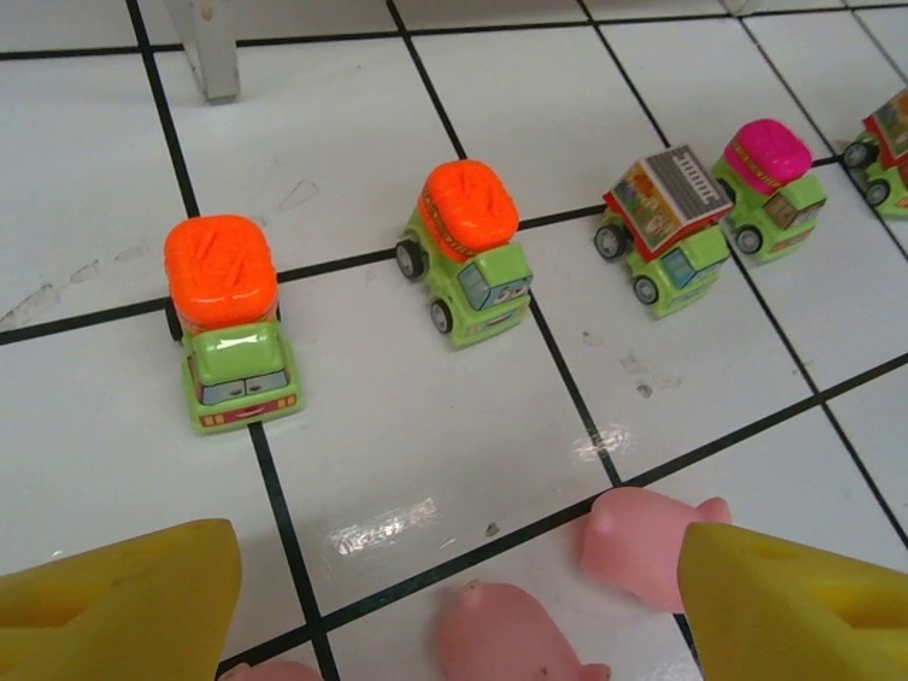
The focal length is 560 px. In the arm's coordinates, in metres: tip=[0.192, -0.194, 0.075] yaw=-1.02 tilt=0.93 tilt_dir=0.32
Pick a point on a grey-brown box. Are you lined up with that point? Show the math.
Grey-brown box: at (667, 199)
Spot straight below the gripper: (387, 568)
Error right in the picture: about 0.081 m
Error up in the picture: about 0.112 m
Picture right, in the arm's axes = (cos(yaw), sin(yaw)) = (cos(-1.02), sin(-1.02)) = (0.523, -0.852)
Picture up, in the arm's axes = (-sin(yaw), cos(yaw)) = (0.852, 0.523)
Move = error right * picture right + error up * picture up = 0.081 * (0.523, -0.852) + 0.112 * (0.852, 0.523) = (0.138, -0.010) m
Goal = tip + move = (0.192, -0.194) + (0.138, -0.010) = (0.330, -0.204) m
Length of the move = sqrt(0.138^2 + (-0.010)^2) = 0.138 m
Lined up (within 0.02 m)? 0.138 >= 0.02, so no
